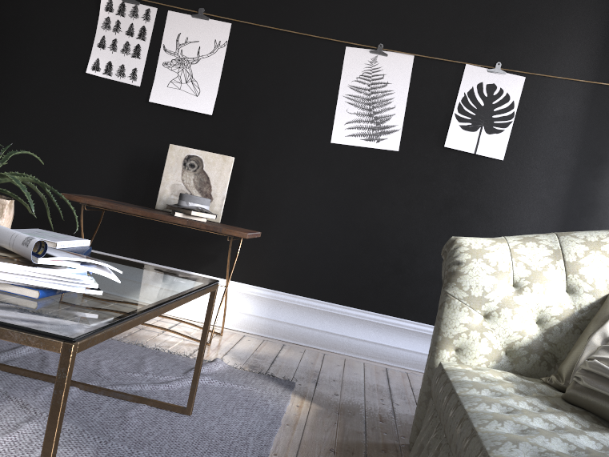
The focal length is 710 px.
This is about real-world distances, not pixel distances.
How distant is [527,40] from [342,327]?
229 centimetres

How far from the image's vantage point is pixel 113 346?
146 inches

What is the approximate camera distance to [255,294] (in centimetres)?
491

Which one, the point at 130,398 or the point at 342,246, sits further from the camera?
the point at 342,246

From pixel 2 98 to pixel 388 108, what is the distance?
8.97ft

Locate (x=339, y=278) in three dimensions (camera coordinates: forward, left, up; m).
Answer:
(4.88, -0.24, -0.35)

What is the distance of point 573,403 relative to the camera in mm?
2403

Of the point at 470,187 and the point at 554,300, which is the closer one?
the point at 554,300

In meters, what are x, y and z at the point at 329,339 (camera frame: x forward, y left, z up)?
(4.85, -0.17, -0.76)

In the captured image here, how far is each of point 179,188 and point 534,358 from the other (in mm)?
2604

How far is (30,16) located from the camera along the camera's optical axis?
5.04 metres

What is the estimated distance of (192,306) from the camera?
194 inches

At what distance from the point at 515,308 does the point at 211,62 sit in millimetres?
2915

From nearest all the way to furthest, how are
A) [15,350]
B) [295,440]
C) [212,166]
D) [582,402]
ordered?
[582,402]
[295,440]
[15,350]
[212,166]

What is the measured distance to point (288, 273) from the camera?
4.91 meters

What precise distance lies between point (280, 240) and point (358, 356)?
959 millimetres

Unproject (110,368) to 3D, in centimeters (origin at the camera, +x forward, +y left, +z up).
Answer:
(326, 90, -65)

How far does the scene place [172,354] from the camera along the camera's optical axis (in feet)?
12.4

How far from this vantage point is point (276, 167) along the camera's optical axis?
4912 mm

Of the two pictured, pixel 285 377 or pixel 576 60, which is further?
pixel 576 60

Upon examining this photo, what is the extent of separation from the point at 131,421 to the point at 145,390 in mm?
424

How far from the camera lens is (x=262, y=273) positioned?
4922 millimetres

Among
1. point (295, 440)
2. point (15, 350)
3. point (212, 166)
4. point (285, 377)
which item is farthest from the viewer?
point (212, 166)
